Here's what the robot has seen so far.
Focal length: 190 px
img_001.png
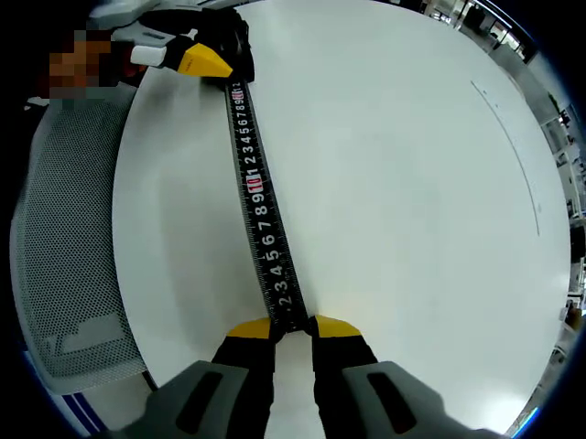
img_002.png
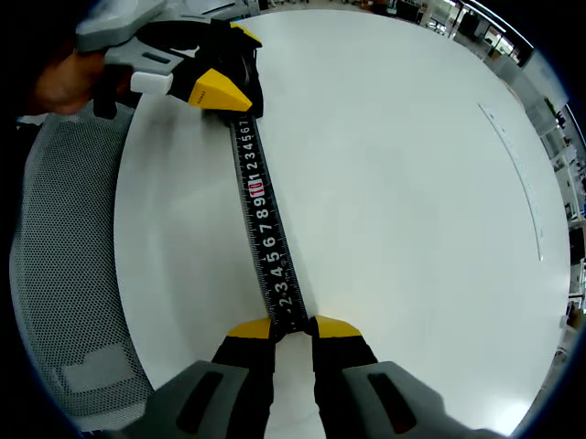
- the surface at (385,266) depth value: 130 millimeters
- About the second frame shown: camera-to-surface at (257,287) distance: 131 millimeters
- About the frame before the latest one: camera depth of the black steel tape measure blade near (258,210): 122 millimeters
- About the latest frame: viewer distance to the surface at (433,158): 147 millimeters
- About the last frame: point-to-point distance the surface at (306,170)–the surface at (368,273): 91 millimeters
